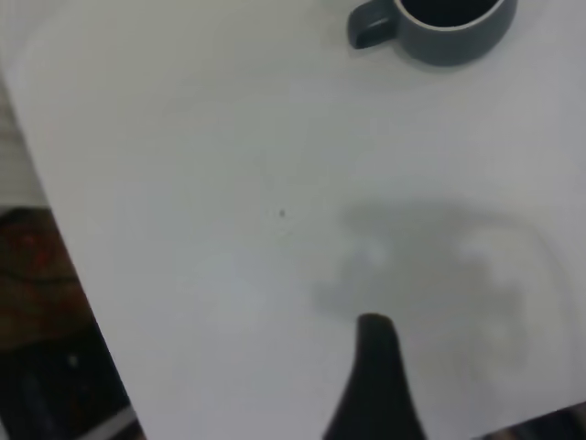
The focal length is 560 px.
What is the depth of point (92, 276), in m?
0.57
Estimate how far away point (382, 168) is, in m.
0.48
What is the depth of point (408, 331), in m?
0.48
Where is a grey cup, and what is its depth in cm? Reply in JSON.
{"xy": [442, 32], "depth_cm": 38.0}
